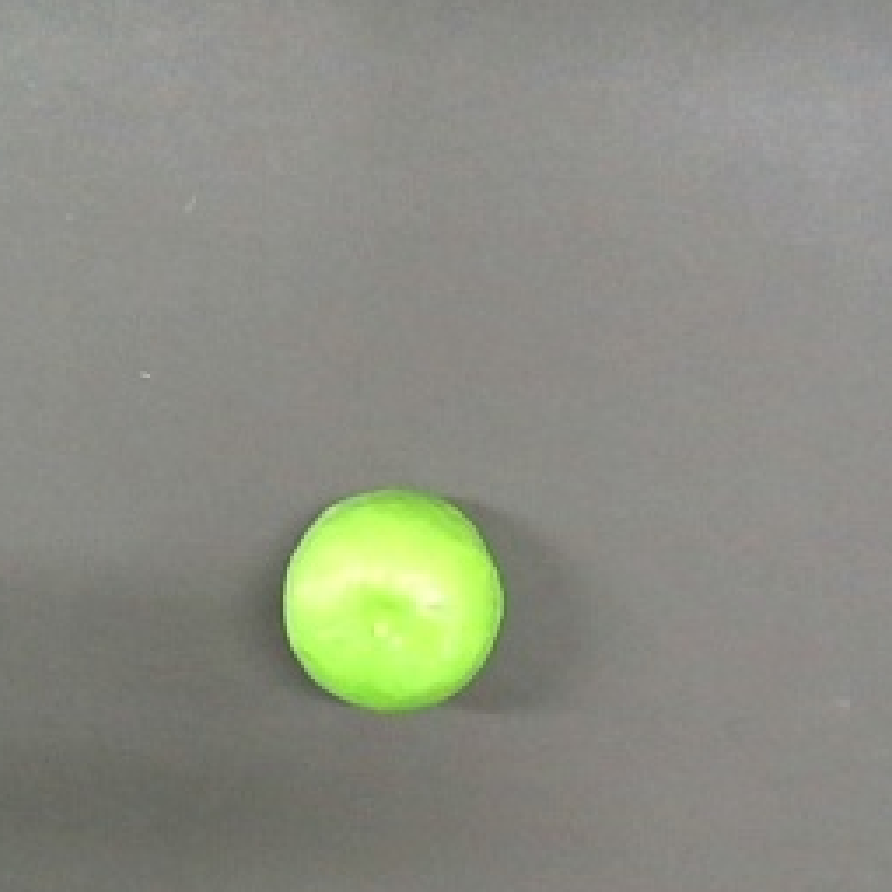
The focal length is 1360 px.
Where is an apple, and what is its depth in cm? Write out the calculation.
Position in the image: (397, 599)
Edge pixels: (281, 601), (505, 601)
Span in pixels = 505 − 281 = 224 px
True span ≈ 7.7 cm
Distance = focal length × true span ÷ span in pixels = 1360 × 7.7 ÷ 224 = 46.8 cm
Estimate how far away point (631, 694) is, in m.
0.526
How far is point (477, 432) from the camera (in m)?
0.505
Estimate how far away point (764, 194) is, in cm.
48.5
